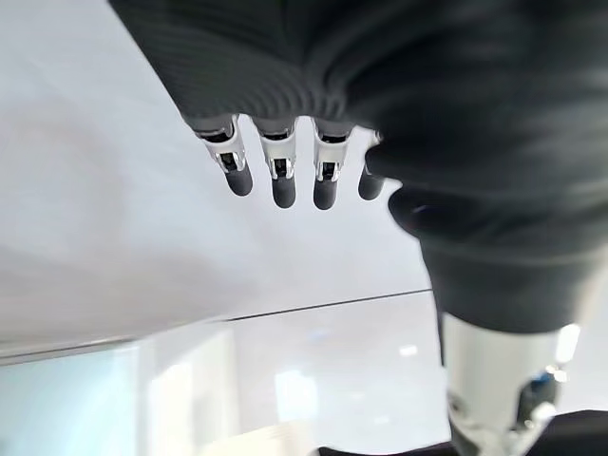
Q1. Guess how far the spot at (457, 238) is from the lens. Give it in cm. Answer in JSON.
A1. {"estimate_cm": 7.8}

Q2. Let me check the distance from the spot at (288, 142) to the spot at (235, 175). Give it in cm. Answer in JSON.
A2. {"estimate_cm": 4.1}

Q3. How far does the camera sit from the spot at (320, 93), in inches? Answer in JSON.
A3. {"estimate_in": 2.6}

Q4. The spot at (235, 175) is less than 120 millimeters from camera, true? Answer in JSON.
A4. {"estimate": false}

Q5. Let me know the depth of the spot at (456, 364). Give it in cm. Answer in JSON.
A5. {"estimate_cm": 12.3}

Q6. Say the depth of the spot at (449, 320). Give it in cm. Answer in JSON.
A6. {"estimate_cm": 11.1}

